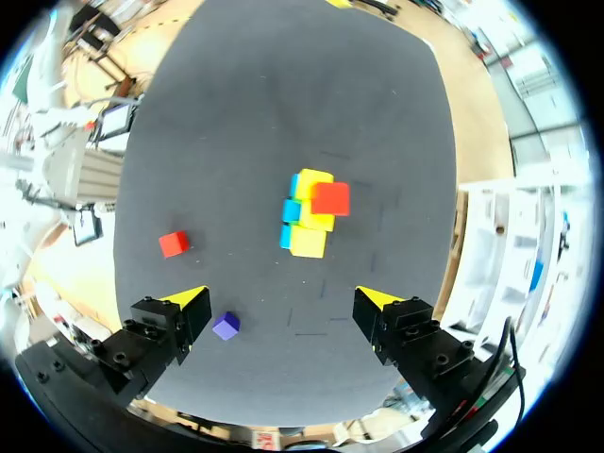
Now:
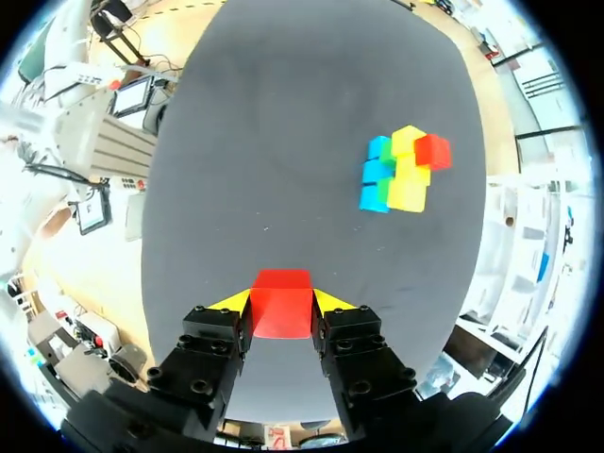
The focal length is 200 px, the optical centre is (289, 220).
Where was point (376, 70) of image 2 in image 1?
[312, 95]
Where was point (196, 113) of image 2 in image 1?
[145, 162]
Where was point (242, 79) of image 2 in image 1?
[179, 127]
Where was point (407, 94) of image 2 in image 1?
[347, 117]
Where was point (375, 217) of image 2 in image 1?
hidden
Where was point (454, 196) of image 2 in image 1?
[403, 223]
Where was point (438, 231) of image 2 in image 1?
[379, 261]
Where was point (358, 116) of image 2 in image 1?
[282, 152]
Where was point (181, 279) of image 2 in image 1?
[143, 297]
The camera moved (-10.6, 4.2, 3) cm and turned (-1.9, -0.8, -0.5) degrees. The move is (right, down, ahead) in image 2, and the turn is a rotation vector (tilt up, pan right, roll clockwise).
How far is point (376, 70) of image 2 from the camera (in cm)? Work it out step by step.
In image 1: (312, 95)
Lens distortion: too large to triangulate
Depth ≈ 24.9 cm
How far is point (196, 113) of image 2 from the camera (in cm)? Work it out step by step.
In image 1: (145, 162)
Lens distortion: too large to triangulate
Depth ≈ 23.0 cm
